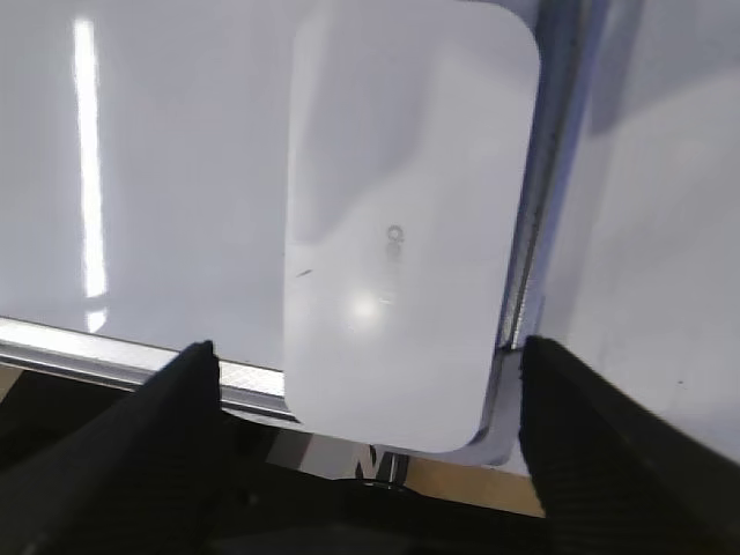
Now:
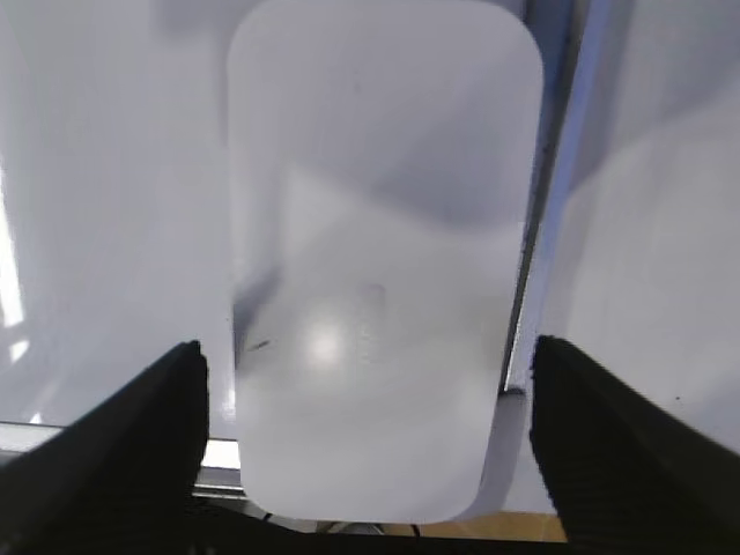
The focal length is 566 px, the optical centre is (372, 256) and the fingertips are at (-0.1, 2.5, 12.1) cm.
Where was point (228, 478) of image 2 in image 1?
[275, 403]
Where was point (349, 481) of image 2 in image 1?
[370, 404]
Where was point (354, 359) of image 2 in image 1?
[377, 297]
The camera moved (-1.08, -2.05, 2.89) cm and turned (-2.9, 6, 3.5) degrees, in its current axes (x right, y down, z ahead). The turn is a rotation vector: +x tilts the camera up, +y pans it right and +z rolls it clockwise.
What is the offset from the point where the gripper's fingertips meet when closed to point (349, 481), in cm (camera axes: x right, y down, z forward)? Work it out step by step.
Match in image 1: (370, 404)
Lens distortion: small
With the camera's turn undone = (370, 404) rotated by (2.9, -6, -3.5) degrees = (319, 376)
Disparity in y = 376 − 481 = -105 px
Pixels from centre = 376 − 256 = 120 px
Depth = (focal length × move down − pixels from centre × move ahead) ÷ disparity = (566 × (-2.05) − 120 × 2.89) ÷ (-105) = (-1160.3 − 346.8) ÷ (-105) = -1507.1 ÷ (-105) = 14.4 cm
Right of the camera = (x − centre x) × depth ÷ focal length = (349 − 372) × 14.4 ÷ 566 = -0.6 cm
Down from the camera = (y − centre y) × depth ÷ focal length = (481 − 256) × 14.4 ÷ 566 = 5.7 cm
From the fingertips = (right, down, depth) − fingertips = (-0.6, 5.7, 14.4) − (-0.1, 2.5, 12.1) = (-0.5, 3.2, 2.3) cm
Is that point where the fingertips would close? no
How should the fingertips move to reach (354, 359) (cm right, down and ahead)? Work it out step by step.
Match in image 1: (377, 297)
Lens distortion: small
With the camera's turn undone = (377, 297) rotated by (2.9, -6, -3.5) degrees = (319, 270)
Disparity in y = 270 − 359 = -89 px
Pixels from centre = 270 − 256 = 14 px
Depth = (focal length × move down − pixels from centre × move ahead) ÷ disparity = (566 × (-2.05) − 14 × 2.89) ÷ (-89) = (-1160.3 − 40.46) ÷ (-89) = -1200.76 ÷ (-89) = 13.5 cm
Right of the camera = (x − centre x) × depth ÷ focal length = (354 − 372) × 13.5 ÷ 566 = -0.4 cm
Down from the camera = (y − centre y) × depth ÷ focal length = (359 − 256) × 13.5 ÷ 566 = 2.5 cm
From the fingertips = (right, down, depth) − fingertips = (-0.4, 2.5, 13.5) − (-0.1, 2.5, 12.1) = (-0.3, 0.0, 1.4) cm
Is that point where the fingertips would close? maybe
